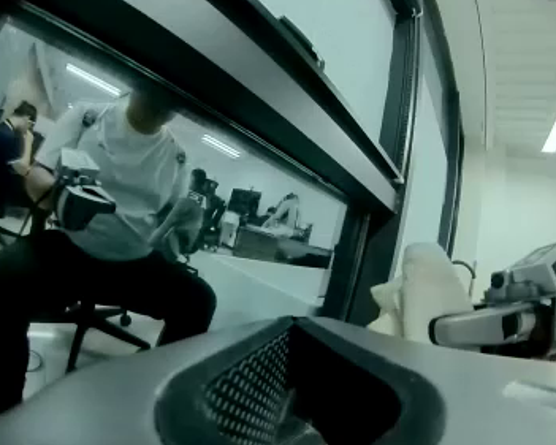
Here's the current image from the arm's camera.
**How far apart are pixel (173, 41) and the cloth near (420, 284) in real space, point to point? Answer in mm. Just the number.**
332

**How far apart are pixel (361, 100) and pixel (384, 243) in real space, point to point? Answer in mm. Just the number.**
425

**How far apart are pixel (368, 366) and pixel (352, 282) in real space, point to point? Answer in mm. Just the number.**
703

